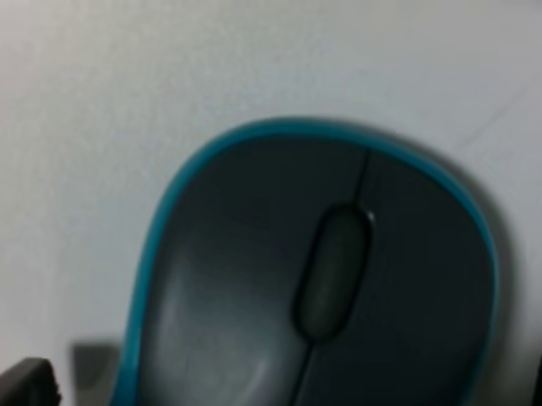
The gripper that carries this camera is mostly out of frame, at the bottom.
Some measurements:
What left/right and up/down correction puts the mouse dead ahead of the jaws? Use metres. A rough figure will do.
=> right 0.00, up 0.03
